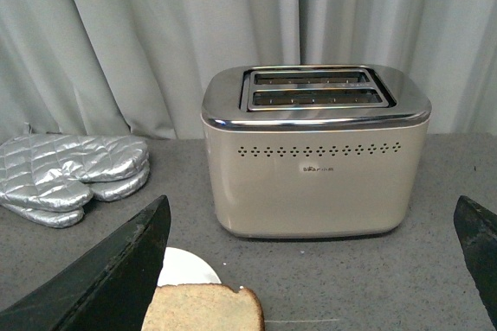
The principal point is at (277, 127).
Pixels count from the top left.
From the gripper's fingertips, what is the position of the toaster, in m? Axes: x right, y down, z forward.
(0.030, -0.003, 0.248)
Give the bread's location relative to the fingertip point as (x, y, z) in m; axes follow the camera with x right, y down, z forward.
(-0.075, 0.154, 0.236)
